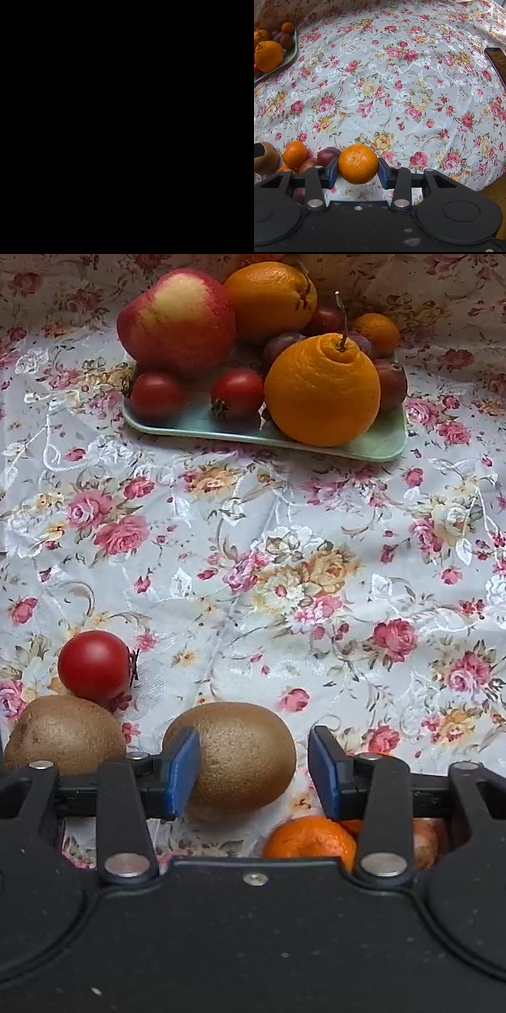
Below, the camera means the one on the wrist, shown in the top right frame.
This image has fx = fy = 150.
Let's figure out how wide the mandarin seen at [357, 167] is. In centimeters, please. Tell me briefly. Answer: Looks like 3.2 centimetres.
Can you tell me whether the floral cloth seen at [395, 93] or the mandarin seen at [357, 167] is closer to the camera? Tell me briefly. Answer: Pretty sure it's the mandarin.
